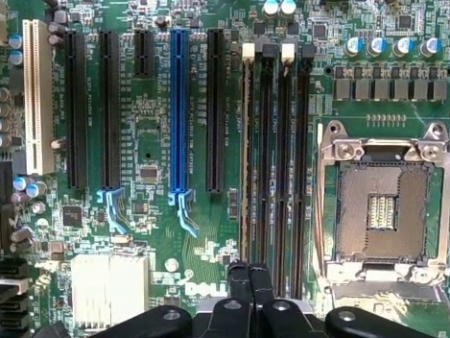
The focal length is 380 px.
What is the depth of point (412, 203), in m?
0.212
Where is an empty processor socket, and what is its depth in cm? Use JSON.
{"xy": [382, 206], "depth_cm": 21.4}
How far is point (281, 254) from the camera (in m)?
0.218
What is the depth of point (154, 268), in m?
0.228
